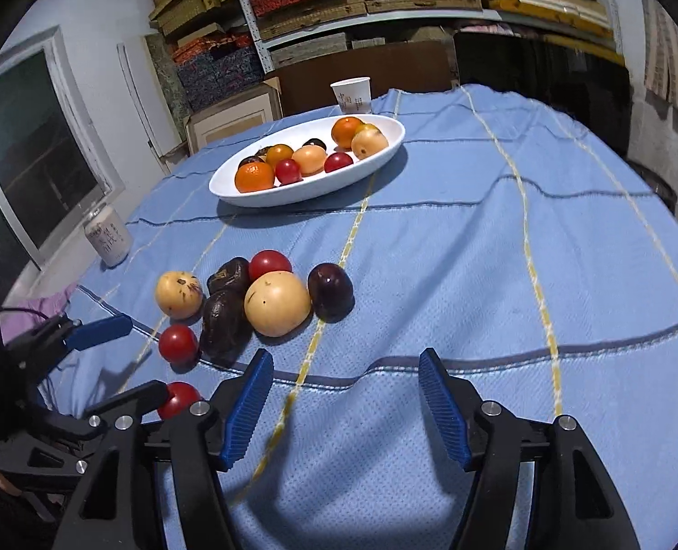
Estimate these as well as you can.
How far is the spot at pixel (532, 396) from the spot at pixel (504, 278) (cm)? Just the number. 7.9
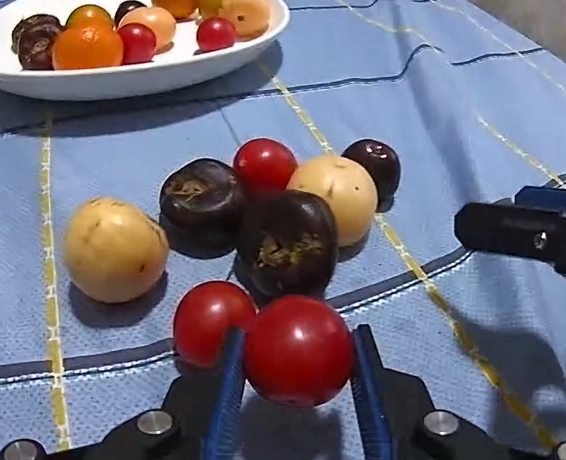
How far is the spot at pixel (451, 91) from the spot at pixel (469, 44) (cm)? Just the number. 14.9
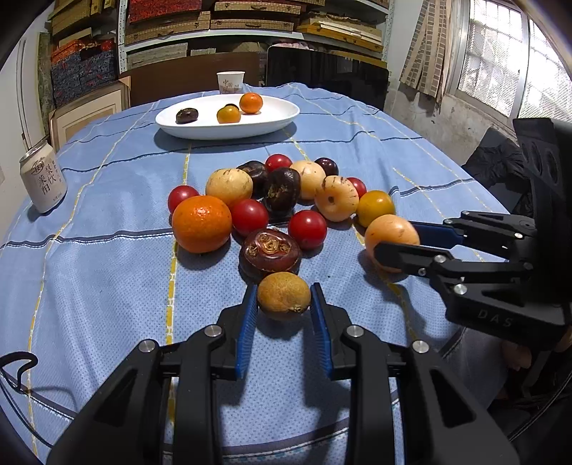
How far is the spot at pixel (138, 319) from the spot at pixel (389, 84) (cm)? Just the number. 206.8
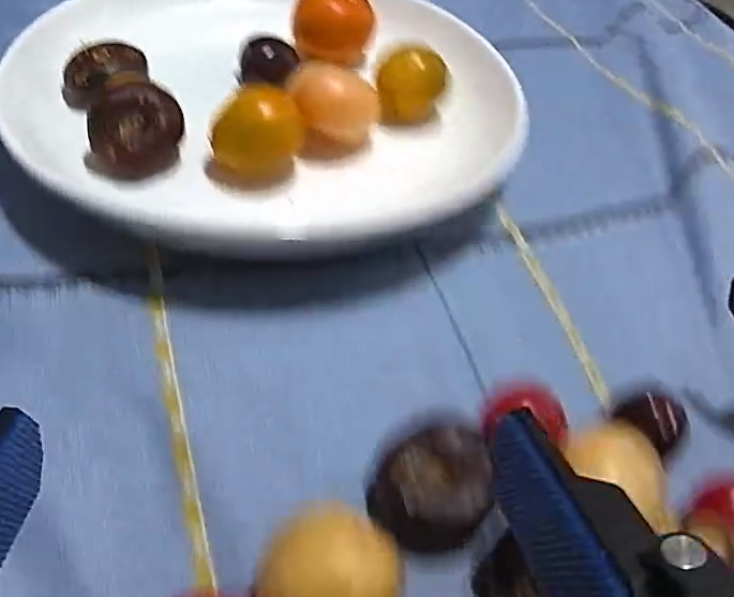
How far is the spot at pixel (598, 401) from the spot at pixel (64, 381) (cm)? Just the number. 19.4
